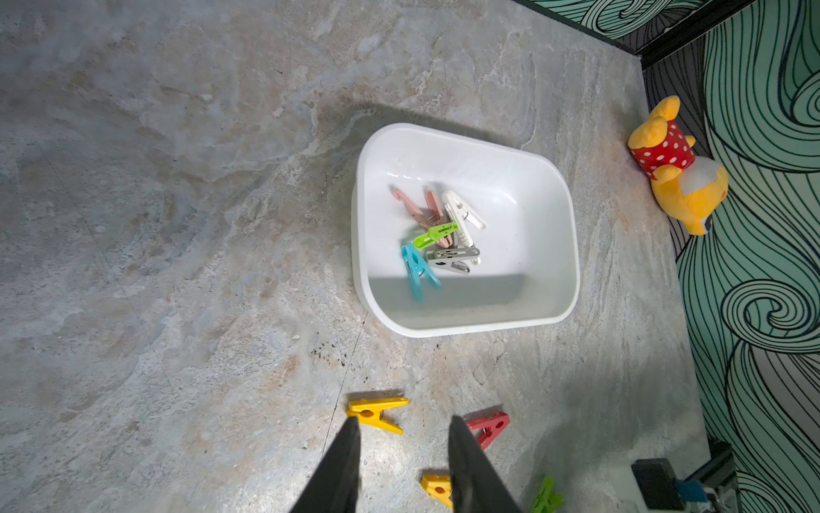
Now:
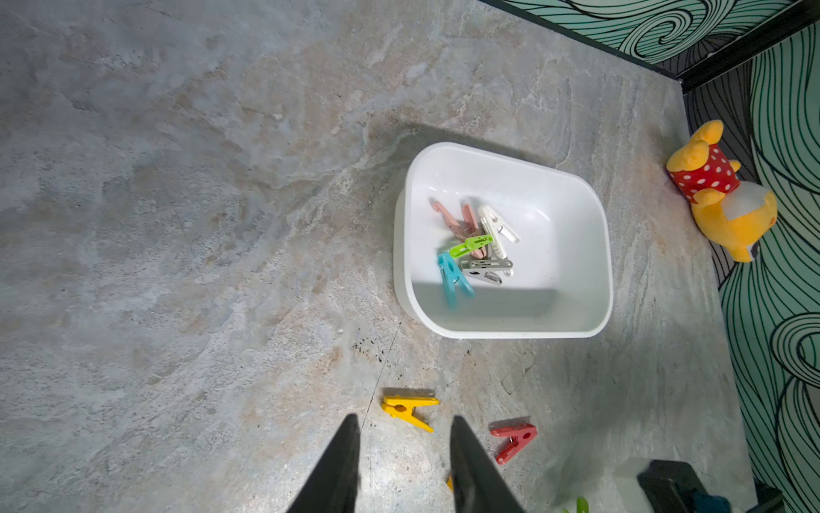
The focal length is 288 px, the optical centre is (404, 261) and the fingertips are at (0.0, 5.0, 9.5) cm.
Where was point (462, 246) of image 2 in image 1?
[426, 236]
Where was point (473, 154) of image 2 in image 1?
[433, 135]
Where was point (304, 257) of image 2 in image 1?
[249, 258]
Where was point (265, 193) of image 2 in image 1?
[196, 188]
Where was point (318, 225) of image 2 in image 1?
[264, 222]
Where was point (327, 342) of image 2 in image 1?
[281, 351]
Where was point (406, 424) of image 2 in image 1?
[374, 428]
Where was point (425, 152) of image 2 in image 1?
[378, 135]
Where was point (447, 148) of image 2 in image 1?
[404, 130]
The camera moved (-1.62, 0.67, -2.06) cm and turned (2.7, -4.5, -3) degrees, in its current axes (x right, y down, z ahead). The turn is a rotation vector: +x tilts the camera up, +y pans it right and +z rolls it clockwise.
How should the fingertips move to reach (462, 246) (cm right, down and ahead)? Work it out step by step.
In image 1: (426, 236)
Lens distortion: small
Without the rotation = (426, 236) rotated by (-2.7, 4.5, 3) degrees = (450, 251)
Parallax in x = 450 − 462 = -12 px
Pixels from centre = 450 − 404 = 46 px
Depth = (focal length × move right − pixels from centre × move ahead) ÷ parallax = (288 × (-1.62) − 46 × (-2.06)) ÷ (-12) = (-466.56 − (-94.76)) ÷ (-12) = -371.8 ÷ (-12) = 31.0 cm
Right of the camera = (x − centre x) × depth ÷ focal length = (462 − 404) × 31.0 ÷ 288 = 6.2 cm
Down from the camera = (y − centre y) × depth ÷ focal length = (246 − 261) × 31.0 ÷ 288 = -1.6 cm
Offset = (right, down, depth) − fingertips = (6.2, -1.6, 31.0) − (0.0, 5.0, 9.5) = (6.2, -6.6, 21.5) cm
Between the fingers? no
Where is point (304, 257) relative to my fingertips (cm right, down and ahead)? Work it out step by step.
In image 1: (249, 258)
Lens distortion: small
Without the rotation = (249, 258) rotated by (-2.7, 4.5, 3) degrees = (277, 264)
Parallax in x = 277 − 304 = -27 px
Pixels from centre = 277 − 404 = -127 px
Depth = (focal length × move right − pixels from centre × move ahead) ÷ parallax = (288 × (-1.62) − (-127) × (-2.06)) ÷ (-27) = (-466.56 − 261.62) ÷ (-27) = -728.18 ÷ (-27) = 27.0 cm
Right of the camera = (x − centre x) × depth ÷ focal length = (304 − 404) × 27.0 ÷ 288 = -9.4 cm
Down from the camera = (y − centre y) × depth ÷ focal length = (257 − 261) × 27.0 ÷ 288 = -0.4 cm
Offset = (right, down, depth) − fingertips = (-9.4, -0.4, 27.0) − (0.0, 5.0, 9.5) = (-9.4, -5.4, 17.5) cm
Between the fingers? no
